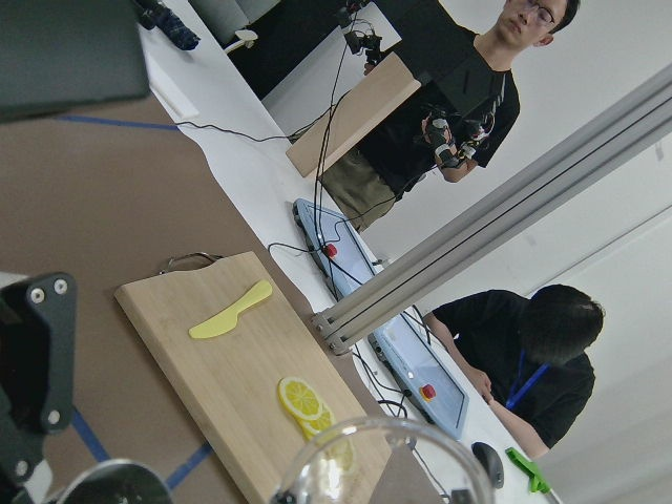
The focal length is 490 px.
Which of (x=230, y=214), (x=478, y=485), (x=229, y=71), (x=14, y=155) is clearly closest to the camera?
(x=478, y=485)

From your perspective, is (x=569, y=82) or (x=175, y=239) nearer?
(x=175, y=239)

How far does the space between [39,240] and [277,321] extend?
0.924ft

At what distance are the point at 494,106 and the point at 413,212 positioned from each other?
1409 millimetres

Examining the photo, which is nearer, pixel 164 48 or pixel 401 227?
pixel 164 48

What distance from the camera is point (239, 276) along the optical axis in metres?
0.615

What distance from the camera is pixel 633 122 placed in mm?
544

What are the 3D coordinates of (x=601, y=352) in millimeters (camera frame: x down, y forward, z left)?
(506, 2407, -1309)

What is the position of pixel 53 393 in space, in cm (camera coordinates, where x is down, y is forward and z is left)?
(5.1, 17.2, 10.1)

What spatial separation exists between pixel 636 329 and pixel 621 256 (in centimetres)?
36.5

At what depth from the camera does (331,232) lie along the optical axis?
3.904 ft

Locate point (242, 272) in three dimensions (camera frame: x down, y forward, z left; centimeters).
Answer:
(2.8, 62.4, 12.2)

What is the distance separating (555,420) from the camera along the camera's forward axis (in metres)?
1.516

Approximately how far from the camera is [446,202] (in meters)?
2.523

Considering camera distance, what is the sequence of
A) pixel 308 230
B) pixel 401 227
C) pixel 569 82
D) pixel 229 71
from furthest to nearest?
pixel 401 227, pixel 569 82, pixel 229 71, pixel 308 230

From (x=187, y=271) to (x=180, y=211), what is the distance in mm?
123

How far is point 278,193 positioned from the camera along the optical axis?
3.818 feet

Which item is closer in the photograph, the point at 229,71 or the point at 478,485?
the point at 478,485

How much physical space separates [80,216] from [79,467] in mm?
254

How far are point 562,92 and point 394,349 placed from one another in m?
1.783

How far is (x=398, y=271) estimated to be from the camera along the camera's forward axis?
25.53 inches

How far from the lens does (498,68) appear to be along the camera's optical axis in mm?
1585

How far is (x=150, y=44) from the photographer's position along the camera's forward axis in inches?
43.89
